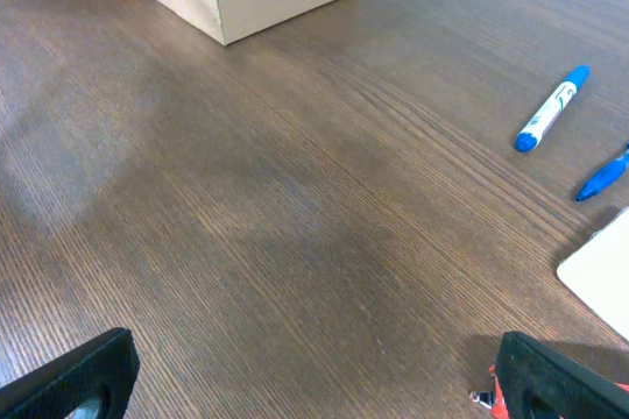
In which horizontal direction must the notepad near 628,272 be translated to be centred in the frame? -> left
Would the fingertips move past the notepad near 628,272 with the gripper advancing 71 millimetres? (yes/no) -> No
